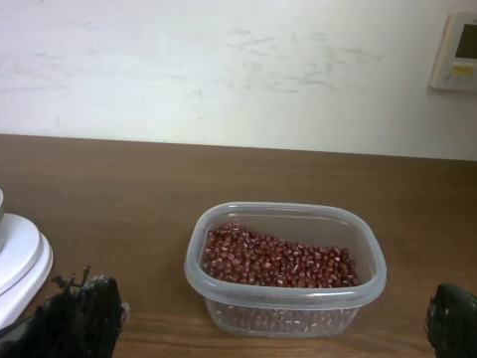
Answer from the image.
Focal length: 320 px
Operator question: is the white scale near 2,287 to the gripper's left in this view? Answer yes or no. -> yes
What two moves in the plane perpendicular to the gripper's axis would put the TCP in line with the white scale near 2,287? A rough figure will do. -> 23 cm left, 12 cm down
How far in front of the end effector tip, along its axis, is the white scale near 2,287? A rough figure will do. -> 13 cm
